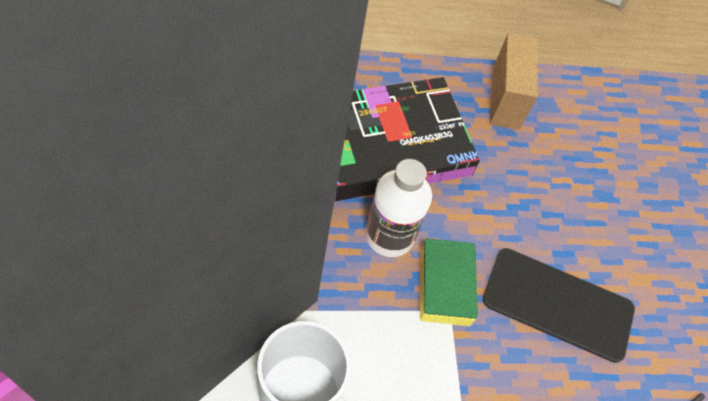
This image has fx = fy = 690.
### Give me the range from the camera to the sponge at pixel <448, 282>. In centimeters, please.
72.3

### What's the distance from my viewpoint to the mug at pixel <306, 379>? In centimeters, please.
68.1

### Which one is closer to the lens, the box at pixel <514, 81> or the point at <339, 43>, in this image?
point at <339, 43>

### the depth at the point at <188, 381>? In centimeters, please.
59.6

